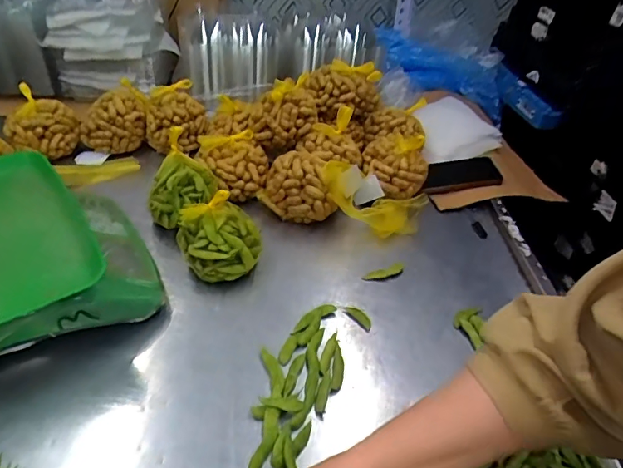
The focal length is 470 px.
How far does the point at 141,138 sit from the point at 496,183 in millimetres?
631

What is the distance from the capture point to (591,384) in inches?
12.72

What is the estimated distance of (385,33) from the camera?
1.01 meters

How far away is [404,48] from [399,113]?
0.25 meters

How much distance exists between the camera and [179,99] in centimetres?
82.3

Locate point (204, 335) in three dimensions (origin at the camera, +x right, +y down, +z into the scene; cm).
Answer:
(-13.3, 12.6, 58.0)

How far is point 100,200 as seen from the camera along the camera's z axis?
67.0 centimetres

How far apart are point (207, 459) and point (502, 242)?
53.0cm

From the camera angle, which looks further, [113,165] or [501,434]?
[113,165]

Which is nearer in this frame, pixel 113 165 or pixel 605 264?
pixel 605 264

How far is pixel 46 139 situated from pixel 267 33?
0.43 meters

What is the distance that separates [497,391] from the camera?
0.35 meters

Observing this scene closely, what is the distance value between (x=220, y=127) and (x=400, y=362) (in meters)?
0.51

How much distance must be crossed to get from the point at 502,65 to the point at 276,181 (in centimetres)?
67.7

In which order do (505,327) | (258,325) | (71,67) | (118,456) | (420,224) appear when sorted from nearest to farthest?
(505,327), (118,456), (258,325), (420,224), (71,67)

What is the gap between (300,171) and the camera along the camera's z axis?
27.27 inches

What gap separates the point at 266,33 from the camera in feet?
2.87

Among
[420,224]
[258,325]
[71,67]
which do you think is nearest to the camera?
[258,325]

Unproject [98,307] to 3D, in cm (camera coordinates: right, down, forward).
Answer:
(-24.1, 8.3, 52.5)

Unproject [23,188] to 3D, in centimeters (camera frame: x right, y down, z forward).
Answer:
(-36.6, -5.8, 59.1)

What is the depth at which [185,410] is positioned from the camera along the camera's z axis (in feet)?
1.68

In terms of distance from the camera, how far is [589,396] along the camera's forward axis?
32.5cm

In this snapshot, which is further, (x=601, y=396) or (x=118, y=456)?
(x=118, y=456)
